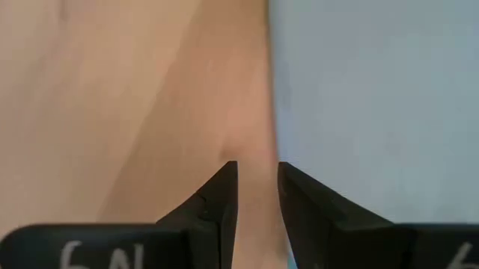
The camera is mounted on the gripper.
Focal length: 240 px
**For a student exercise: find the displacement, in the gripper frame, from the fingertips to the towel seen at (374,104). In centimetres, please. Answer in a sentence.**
Move the gripper 8.0 cm to the right, 1.7 cm up and 6.4 cm forward.

